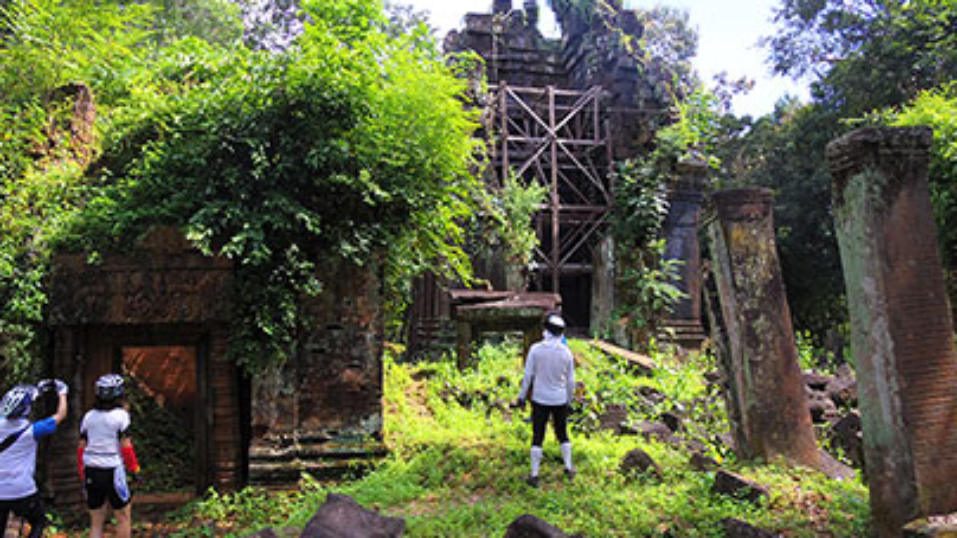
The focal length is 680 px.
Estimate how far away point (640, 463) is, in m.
6.082
